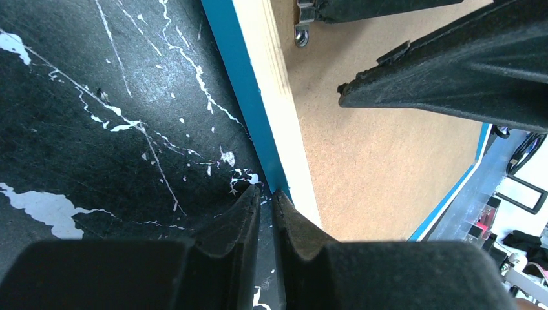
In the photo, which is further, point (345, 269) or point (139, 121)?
point (139, 121)

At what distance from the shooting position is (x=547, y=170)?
6.387 ft

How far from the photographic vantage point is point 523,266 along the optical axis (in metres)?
0.950

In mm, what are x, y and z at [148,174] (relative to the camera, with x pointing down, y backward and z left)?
(6, -109, 47)

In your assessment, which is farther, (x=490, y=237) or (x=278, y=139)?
(x=490, y=237)

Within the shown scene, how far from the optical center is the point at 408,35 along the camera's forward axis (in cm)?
17.0

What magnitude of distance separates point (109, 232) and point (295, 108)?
3.67 inches

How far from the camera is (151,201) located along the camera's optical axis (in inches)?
4.48

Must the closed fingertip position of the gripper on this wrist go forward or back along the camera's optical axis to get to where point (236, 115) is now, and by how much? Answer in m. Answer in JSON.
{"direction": "back", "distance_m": 0.025}

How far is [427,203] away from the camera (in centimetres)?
33.0

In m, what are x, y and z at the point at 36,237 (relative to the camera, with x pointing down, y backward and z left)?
(0.026, -0.091, 0.077)

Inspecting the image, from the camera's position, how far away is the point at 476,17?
7.1 cm

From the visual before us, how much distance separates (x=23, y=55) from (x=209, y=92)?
5.7 cm

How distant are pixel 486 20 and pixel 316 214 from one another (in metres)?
0.121

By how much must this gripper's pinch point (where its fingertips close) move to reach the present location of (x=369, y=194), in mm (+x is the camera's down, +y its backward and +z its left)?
(10, -66, -80)

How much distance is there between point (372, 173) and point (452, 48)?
14.1 centimetres

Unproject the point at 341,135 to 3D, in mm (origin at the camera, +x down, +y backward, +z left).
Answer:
(-13, -163, -42)

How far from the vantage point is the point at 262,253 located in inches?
6.95

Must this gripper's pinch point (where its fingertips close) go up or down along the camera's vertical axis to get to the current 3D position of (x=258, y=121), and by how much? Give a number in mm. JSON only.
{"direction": "up", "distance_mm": 33}

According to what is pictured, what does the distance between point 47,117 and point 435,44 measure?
0.113 metres

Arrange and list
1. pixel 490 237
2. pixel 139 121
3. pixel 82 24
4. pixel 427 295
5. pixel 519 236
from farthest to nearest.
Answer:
pixel 519 236, pixel 490 237, pixel 139 121, pixel 82 24, pixel 427 295

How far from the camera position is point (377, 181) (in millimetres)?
217

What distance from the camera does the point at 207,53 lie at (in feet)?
0.347

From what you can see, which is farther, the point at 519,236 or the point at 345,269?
the point at 519,236

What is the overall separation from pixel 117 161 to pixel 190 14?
5.8 cm

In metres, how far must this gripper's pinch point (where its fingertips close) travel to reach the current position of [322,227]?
0.064

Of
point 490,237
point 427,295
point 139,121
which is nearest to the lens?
point 427,295
